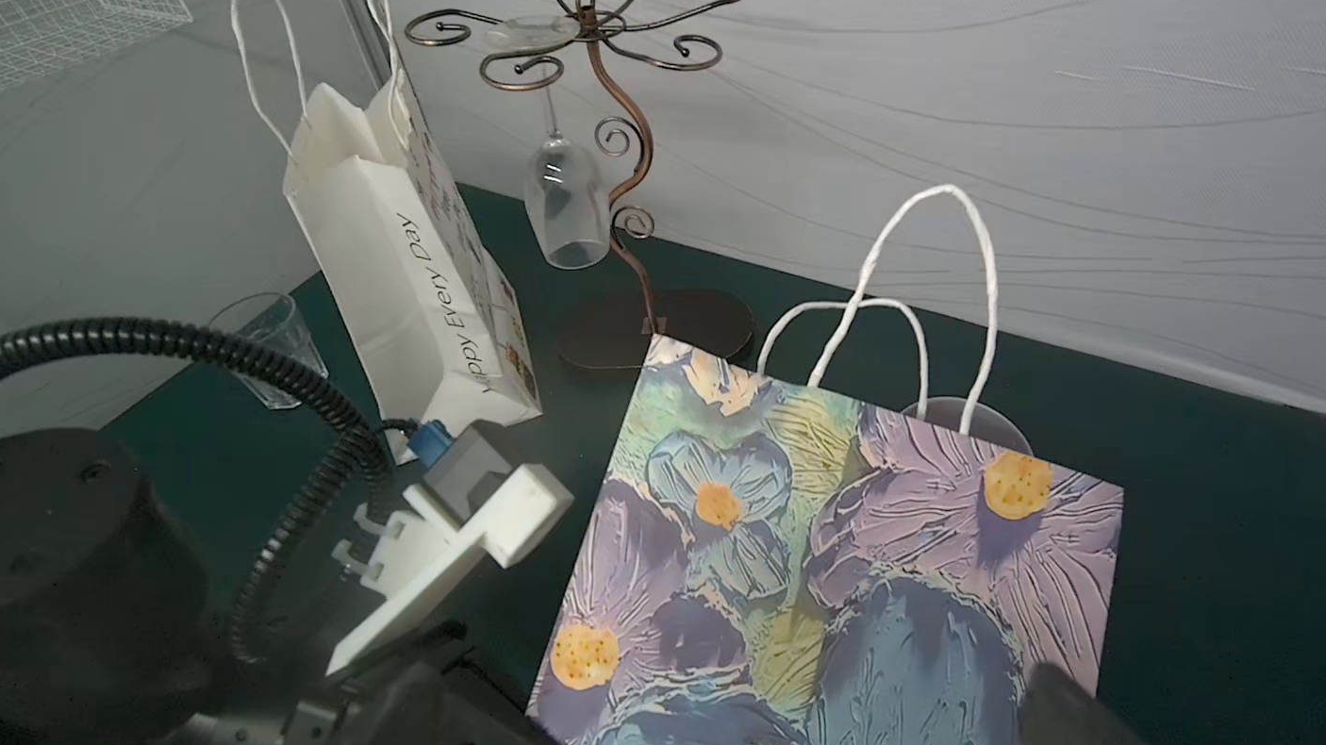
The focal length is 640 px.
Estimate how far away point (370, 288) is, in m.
0.531
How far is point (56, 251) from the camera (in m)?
0.628
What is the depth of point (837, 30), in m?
0.619
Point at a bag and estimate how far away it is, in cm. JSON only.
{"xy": [835, 571], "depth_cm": 24.8}
